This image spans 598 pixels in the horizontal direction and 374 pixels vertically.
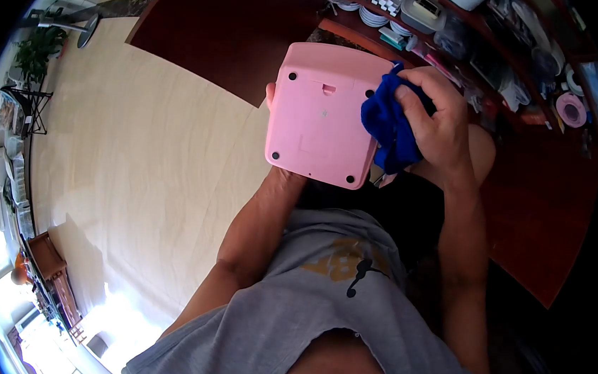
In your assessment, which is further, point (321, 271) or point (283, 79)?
point (321, 271)

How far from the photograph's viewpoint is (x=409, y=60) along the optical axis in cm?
65.7

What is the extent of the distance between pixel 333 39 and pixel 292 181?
749 millimetres

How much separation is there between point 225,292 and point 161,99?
1.04 metres

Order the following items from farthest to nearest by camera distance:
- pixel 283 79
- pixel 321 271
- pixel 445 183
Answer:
pixel 321 271 > pixel 283 79 > pixel 445 183

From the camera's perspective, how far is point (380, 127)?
224mm

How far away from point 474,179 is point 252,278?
373 mm

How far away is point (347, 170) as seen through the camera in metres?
0.27

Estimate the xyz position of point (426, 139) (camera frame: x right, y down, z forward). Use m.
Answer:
(0.131, -0.051, 0.196)

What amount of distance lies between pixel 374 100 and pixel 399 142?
0.06 metres

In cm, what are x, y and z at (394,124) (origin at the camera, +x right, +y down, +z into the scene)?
(10.3, -7.0, 21.5)

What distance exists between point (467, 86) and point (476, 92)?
0.166ft

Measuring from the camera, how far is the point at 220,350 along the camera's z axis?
0.15m

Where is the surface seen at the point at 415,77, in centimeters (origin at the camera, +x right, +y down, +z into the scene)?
(12.3, -12.0, 18.8)

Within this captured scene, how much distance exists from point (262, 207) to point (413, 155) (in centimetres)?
22.5

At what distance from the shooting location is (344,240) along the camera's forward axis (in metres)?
0.35

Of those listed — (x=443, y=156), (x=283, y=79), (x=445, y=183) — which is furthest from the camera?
(x=283, y=79)

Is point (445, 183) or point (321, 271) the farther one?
point (321, 271)

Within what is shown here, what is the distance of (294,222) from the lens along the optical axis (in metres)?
0.41

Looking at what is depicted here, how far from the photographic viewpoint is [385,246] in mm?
387

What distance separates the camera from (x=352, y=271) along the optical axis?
294 mm

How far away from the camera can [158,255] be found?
3.405 feet
